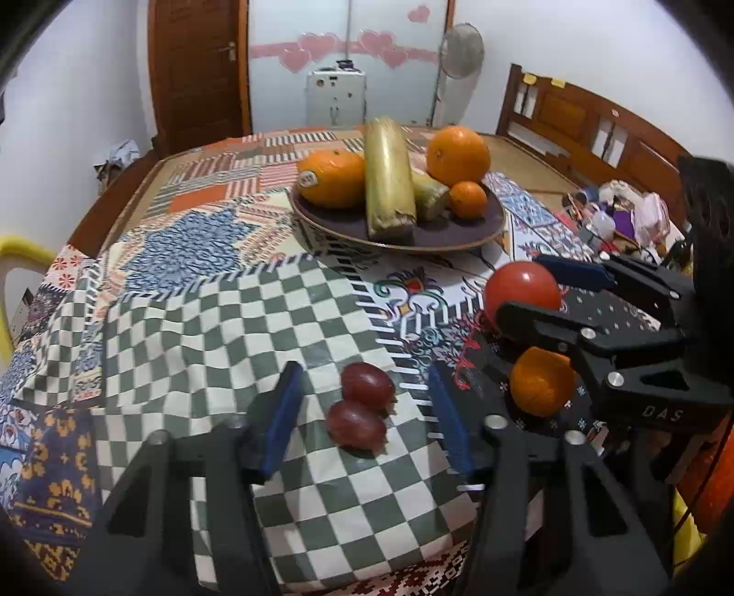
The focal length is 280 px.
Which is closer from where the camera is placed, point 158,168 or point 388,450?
point 388,450

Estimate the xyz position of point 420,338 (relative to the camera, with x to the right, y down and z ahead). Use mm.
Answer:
(31, 25, 159)

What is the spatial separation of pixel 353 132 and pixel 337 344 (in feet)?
3.891

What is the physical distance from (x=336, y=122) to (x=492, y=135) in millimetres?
998

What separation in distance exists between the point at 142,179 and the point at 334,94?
119.0 centimetres

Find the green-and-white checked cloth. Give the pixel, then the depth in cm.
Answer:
(219,330), 15.3 cm

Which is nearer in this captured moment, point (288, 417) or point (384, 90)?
point (288, 417)

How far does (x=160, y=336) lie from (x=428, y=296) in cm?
17.5

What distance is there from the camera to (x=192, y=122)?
182.2cm

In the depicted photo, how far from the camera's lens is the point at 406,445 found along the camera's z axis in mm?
116

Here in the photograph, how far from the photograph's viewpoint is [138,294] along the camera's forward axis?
6.41 inches

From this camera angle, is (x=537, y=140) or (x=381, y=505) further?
(x=537, y=140)

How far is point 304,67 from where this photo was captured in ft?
4.741

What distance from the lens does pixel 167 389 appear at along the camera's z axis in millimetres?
121

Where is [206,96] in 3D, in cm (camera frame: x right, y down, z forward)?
(-141.4, -174.9, 169.8)

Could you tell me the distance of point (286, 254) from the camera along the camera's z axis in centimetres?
20.7

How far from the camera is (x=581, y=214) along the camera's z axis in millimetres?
737

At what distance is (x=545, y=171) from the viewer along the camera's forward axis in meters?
1.072
